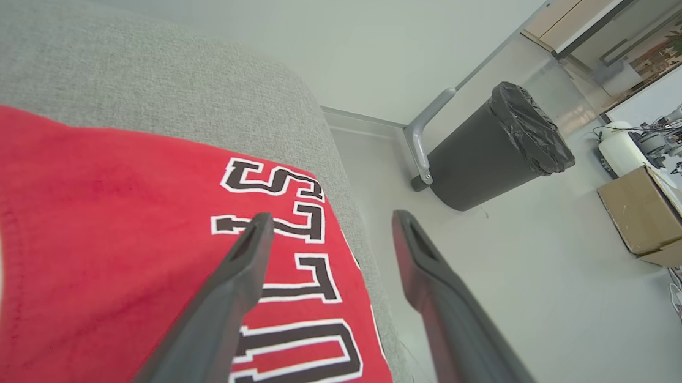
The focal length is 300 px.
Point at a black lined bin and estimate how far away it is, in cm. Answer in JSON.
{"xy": [498, 148], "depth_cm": 77.0}
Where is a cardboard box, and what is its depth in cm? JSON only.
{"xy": [651, 221], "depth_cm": 147.7}
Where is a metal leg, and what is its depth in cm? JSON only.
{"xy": [418, 149], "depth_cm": 93.4}
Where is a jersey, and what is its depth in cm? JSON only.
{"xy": [112, 252], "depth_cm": 10.1}
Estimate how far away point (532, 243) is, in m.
1.147
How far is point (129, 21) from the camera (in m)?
0.238
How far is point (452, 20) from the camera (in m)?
0.618
